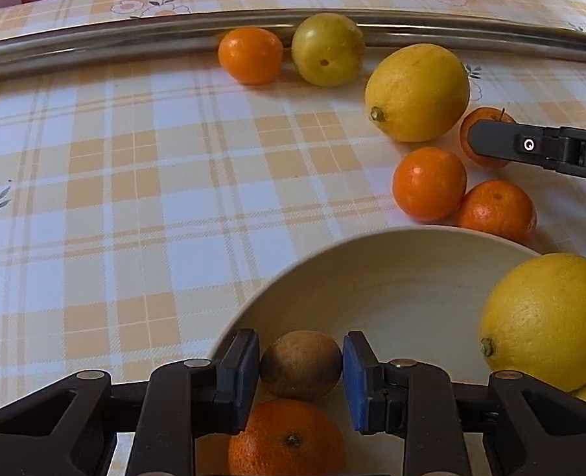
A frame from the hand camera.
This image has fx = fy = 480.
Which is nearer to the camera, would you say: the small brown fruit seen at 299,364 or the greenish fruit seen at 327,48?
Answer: The small brown fruit.
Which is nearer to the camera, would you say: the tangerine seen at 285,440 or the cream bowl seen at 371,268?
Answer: The tangerine.
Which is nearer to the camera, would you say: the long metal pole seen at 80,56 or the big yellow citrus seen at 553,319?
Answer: The big yellow citrus.
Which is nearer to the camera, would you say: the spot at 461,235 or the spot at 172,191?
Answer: The spot at 461,235.
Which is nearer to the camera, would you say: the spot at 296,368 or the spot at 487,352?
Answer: The spot at 296,368.
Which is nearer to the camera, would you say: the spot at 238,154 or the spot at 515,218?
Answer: The spot at 515,218.
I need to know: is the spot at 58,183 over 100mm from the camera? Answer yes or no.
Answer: Yes.
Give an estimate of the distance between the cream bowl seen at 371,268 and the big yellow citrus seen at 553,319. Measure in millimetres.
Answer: Around 76mm.
